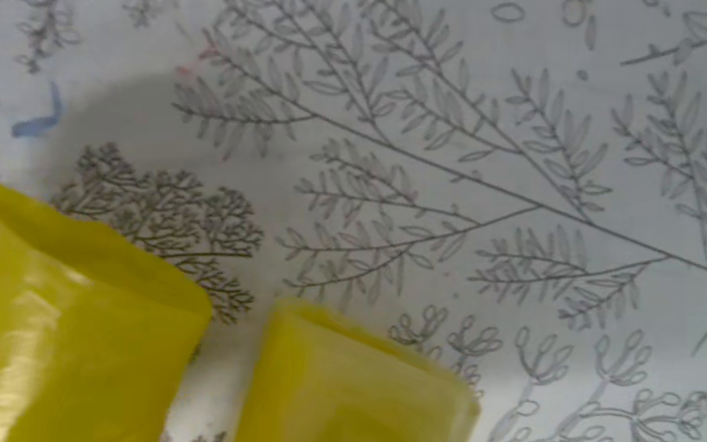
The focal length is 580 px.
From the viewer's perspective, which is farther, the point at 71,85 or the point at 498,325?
the point at 498,325

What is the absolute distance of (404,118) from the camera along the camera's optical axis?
151 millimetres

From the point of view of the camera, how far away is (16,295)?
8.8 cm

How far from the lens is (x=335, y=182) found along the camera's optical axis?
0.148m

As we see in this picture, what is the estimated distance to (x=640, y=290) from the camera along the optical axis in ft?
0.554

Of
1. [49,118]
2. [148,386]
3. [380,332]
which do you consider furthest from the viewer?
[380,332]

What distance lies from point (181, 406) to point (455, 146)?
0.304ft

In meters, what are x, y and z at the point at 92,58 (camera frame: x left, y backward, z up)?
(0.060, -0.133, 0.034)

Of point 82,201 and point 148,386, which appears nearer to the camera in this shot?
point 148,386

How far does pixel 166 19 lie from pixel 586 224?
115 mm

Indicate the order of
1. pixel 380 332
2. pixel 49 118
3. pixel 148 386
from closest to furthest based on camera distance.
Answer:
pixel 148 386 < pixel 49 118 < pixel 380 332

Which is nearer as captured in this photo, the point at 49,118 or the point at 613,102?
the point at 49,118

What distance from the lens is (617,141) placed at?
164 millimetres

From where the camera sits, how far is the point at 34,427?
91mm

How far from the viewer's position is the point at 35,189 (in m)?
0.131

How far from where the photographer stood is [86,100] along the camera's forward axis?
13.3 centimetres

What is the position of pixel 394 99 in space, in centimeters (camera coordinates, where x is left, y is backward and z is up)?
(-0.9, -15.0, 2.6)

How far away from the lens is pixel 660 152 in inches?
6.56

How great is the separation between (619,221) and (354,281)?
7.2 centimetres

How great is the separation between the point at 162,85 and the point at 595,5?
0.346 ft

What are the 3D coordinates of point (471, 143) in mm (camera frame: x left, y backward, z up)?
(-28, -155, 17)

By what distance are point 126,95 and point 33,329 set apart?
0.208 ft
